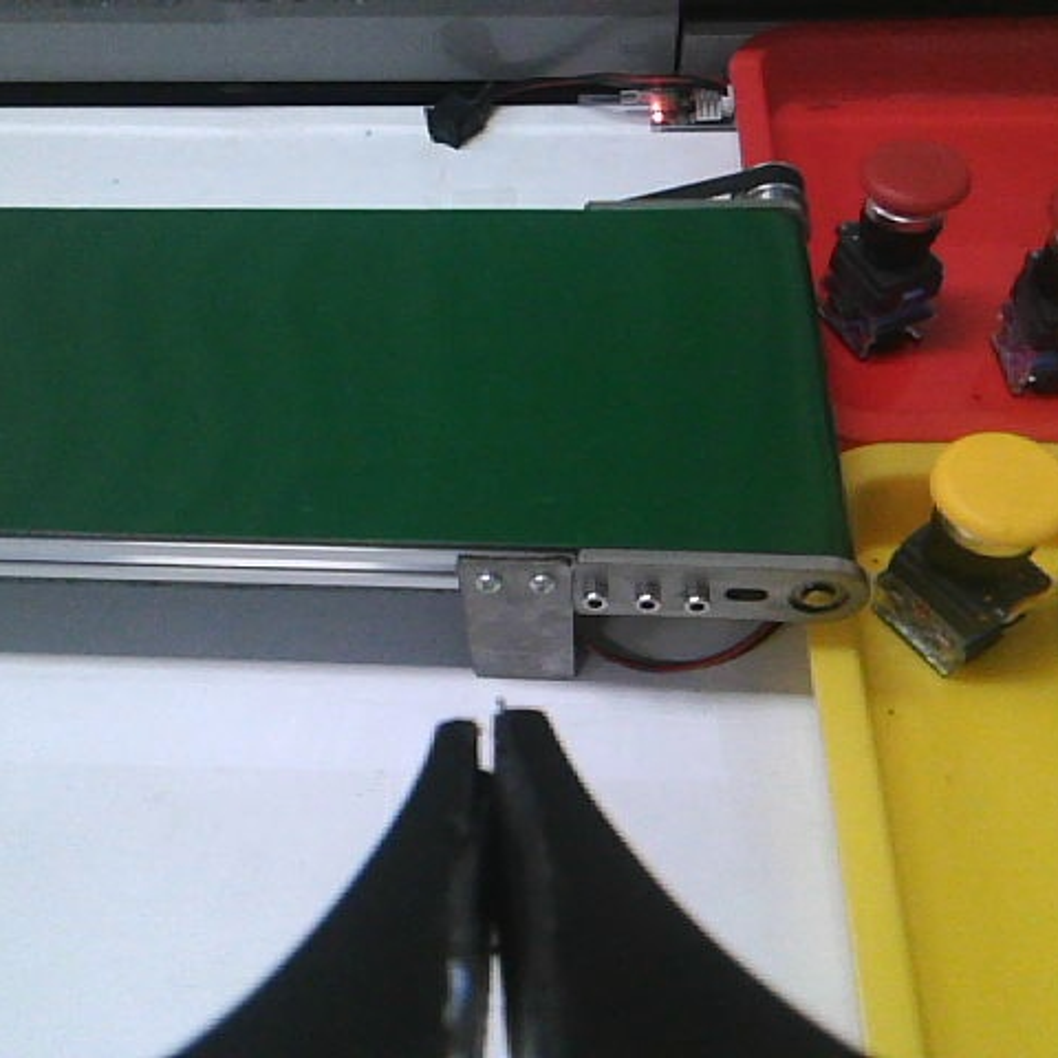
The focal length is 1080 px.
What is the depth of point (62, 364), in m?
0.36
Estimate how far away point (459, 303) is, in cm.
36.9
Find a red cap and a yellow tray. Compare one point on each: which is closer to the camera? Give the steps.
Red cap: at (913, 177), depth ≈ 38.2 cm
Yellow tray: at (1015, 792), depth ≈ 32.5 cm
Depths: 32.5 < 38.2
Closer to the camera: yellow tray
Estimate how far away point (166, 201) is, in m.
0.53
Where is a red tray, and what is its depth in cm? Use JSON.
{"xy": [1045, 100], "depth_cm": 51.9}
